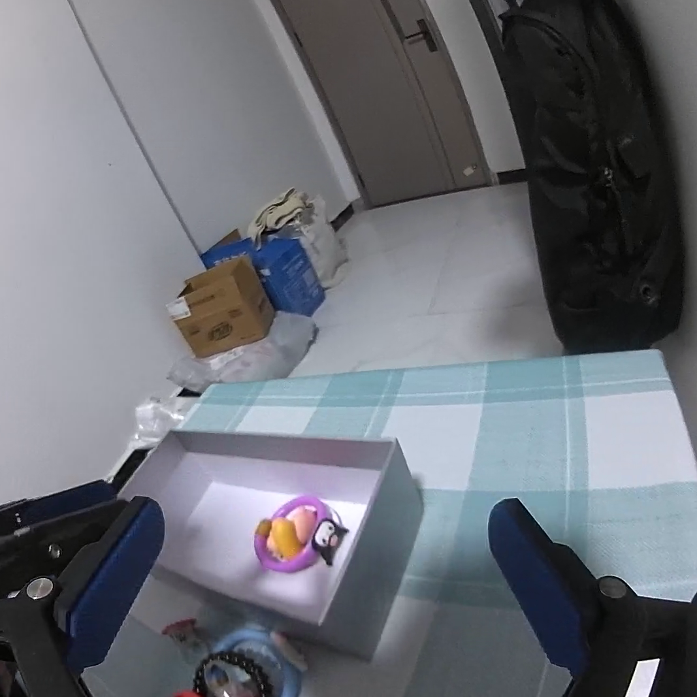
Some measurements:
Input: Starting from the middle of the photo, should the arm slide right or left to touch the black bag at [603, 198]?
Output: Right
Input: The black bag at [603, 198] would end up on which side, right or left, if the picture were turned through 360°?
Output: Right
